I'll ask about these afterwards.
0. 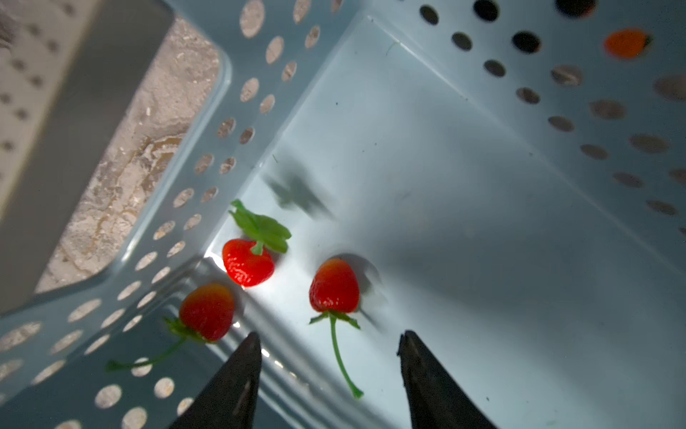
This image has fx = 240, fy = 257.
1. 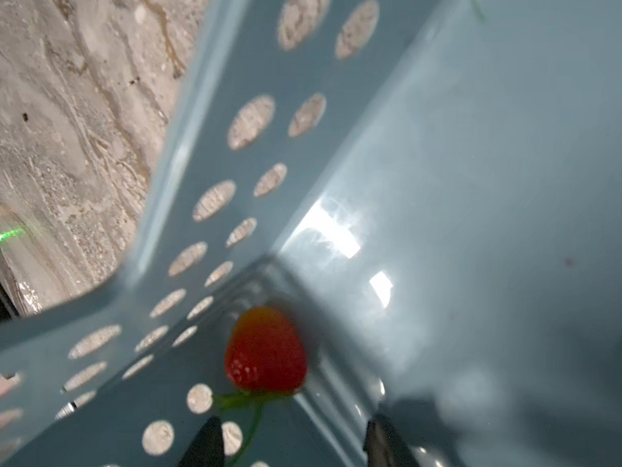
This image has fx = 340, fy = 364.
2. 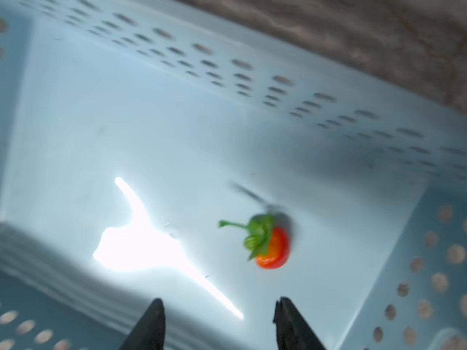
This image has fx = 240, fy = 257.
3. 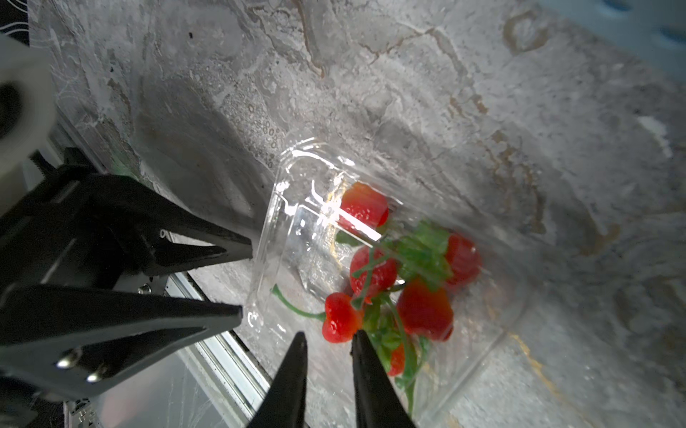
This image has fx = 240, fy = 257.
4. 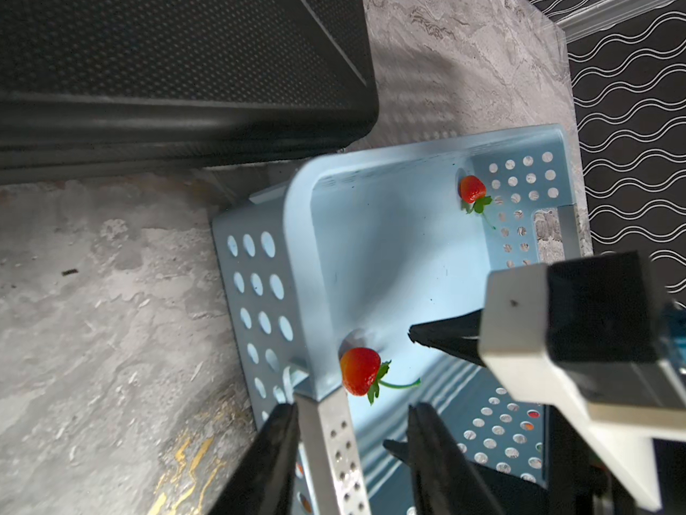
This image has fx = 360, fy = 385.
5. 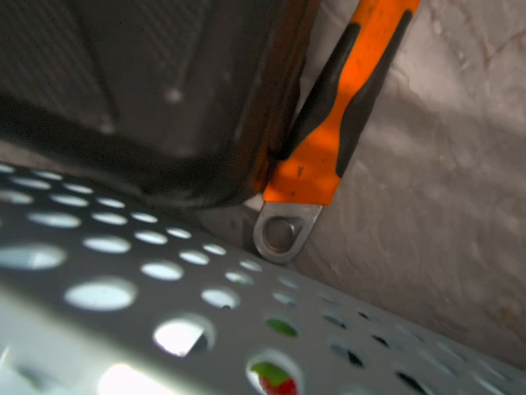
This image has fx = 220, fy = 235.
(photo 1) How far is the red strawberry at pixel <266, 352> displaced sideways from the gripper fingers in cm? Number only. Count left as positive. 1.0
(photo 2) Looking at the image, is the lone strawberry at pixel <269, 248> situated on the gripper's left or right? right
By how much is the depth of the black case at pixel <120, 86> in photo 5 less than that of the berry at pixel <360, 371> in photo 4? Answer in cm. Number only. 17.6
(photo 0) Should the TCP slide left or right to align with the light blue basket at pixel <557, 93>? right
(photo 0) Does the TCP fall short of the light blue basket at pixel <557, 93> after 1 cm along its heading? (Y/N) Y
